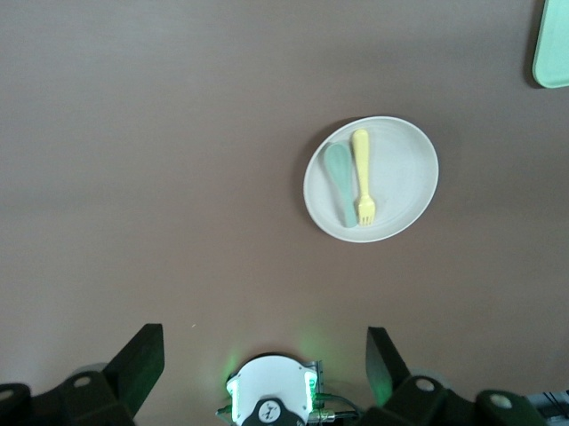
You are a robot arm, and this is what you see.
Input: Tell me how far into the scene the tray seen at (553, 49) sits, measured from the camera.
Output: ~450 mm
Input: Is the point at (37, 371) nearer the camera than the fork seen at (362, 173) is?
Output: no
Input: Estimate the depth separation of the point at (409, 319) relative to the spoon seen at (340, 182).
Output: ~161 mm
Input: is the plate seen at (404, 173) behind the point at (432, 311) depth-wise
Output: no
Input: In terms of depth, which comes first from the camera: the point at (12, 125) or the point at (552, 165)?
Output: the point at (12, 125)
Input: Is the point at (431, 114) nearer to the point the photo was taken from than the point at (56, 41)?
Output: no
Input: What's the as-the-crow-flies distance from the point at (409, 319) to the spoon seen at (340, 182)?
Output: ~338 mm
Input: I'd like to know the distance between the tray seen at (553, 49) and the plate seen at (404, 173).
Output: ~242 mm
